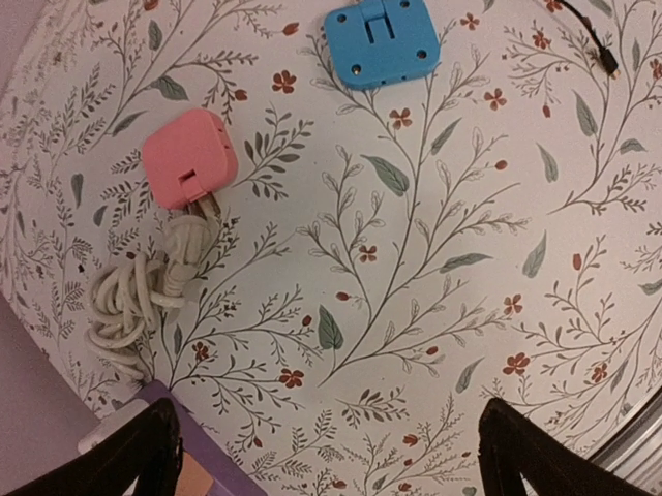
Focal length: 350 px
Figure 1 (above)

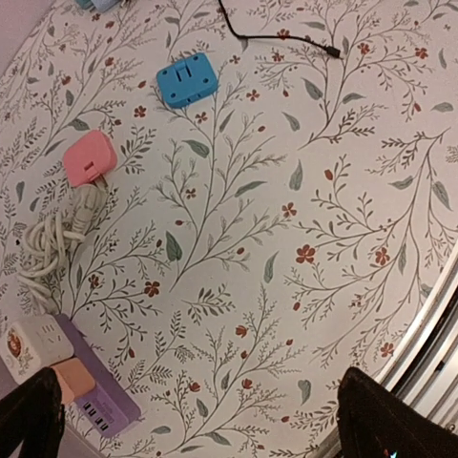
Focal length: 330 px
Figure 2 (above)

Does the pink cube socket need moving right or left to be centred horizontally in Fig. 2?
right
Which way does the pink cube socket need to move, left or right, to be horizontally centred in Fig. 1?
right
